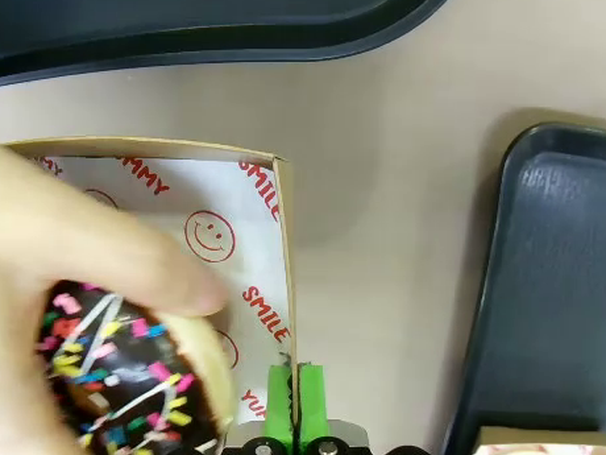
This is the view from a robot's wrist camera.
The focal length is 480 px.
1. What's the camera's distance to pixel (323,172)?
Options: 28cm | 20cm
28cm
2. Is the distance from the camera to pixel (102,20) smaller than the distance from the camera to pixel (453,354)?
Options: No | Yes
Yes
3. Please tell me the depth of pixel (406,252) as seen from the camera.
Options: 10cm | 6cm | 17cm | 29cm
29cm
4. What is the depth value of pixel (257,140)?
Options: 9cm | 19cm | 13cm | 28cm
28cm
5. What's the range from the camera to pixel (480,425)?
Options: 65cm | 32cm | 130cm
32cm
